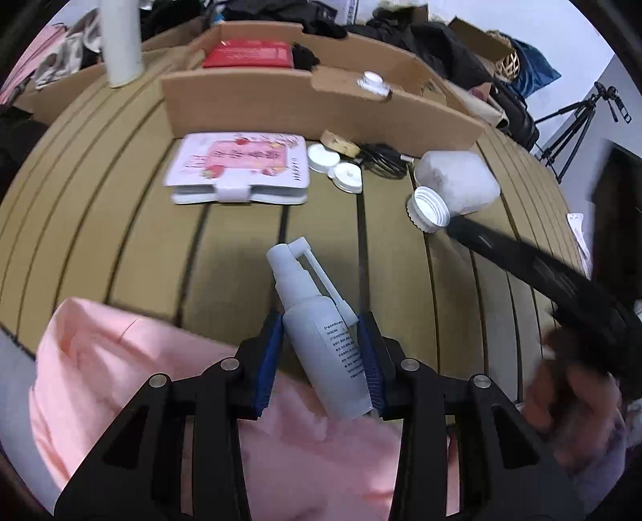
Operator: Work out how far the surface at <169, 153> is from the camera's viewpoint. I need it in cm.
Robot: That's 17.8 cm.
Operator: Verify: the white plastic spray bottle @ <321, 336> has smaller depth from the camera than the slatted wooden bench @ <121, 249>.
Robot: Yes.
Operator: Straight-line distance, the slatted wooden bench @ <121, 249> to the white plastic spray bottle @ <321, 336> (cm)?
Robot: The distance is about 15.2 cm.
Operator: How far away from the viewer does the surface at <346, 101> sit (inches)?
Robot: I'd estimate 7.0 in.
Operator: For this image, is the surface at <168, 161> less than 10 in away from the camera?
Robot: Yes.
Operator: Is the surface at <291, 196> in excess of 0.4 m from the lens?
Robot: No.
